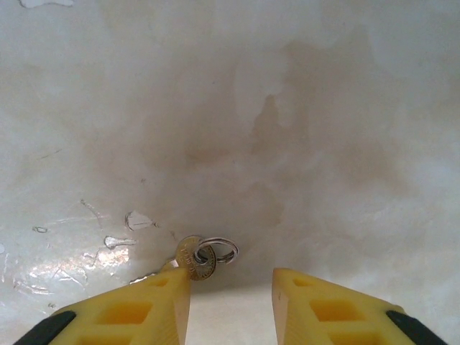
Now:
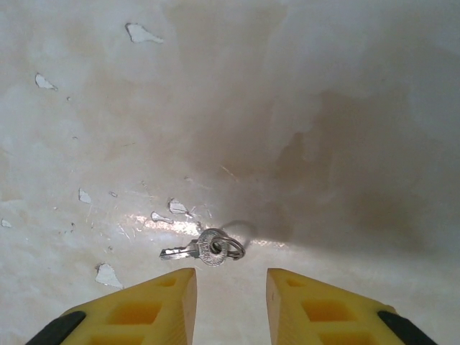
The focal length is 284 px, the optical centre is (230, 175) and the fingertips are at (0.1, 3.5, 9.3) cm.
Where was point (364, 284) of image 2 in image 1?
[362, 245]
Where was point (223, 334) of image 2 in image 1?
out of view
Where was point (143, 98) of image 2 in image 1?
[60, 87]
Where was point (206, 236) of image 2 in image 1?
[185, 246]
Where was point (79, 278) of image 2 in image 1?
out of view
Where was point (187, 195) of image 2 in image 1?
[150, 202]
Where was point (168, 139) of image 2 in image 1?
[108, 135]
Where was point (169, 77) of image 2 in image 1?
[93, 52]
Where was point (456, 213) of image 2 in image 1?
[429, 146]
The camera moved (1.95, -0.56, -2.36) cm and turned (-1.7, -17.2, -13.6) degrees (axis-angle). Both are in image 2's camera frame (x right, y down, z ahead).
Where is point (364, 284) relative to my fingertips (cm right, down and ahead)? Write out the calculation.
Match in image 1: (362, 245)
Lens distortion: small
Corrected for the turn = (362, 245) rotated by (1.7, 17.2, 13.6) degrees = (458, 296)
Parallax in x = 458 - 364 = 94 px
Pixels from centre = 458 - 230 = 228 px
Depth = (focal length * move right - pixels from centre * move ahead) / parallax = (284 * 1.95 - 228 * (-2.36)) / 94 = (553.8 - (-538.08)) / 94 = 1091.88 / 94 = 11.6 cm
Right of the camera = (x - centre x) * depth / focal length = (364 - 230) * 11.6 / 284 = 5.5 cm
Down from the camera = (y - centre y) * depth / focal length = (284 - 175) * 11.6 / 284 = 4.5 cm
From the fingertips = (right, down, depth) - fingertips = (5.5, 4.5, 11.6) - (0.1, 3.5, 9.3) = (5.4, 1.0, 2.3) cm
Between the fingers? no
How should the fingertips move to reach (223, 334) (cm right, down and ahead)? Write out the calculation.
Match in image 1: out of view, so can't triangulate
Depth by eye: about 13.5 cm
Right of the camera = (x - centre x) * depth / focal length = (223 - 230) * 13.5 / 284 = -0.3 cm
Down from the camera = (y - centre y) * depth / focal length = (334 - 175) * 13.5 / 284 = 7.6 cm
From the fingertips = (right, down, depth) - fingertips = (-0.3, 7.6, 13.5) - (0.1, 3.5, 9.3) = (-0.4, 4.1, 4.2) cm
Between the fingers? no
